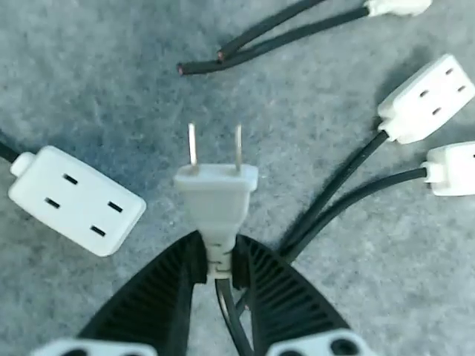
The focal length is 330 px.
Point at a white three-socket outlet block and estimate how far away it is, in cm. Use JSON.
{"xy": [78, 201], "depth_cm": 14.4}
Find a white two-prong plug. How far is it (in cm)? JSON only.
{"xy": [216, 193], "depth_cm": 10.6}
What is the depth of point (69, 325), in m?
0.155
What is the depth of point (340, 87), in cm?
19.8
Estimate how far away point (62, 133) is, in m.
0.165
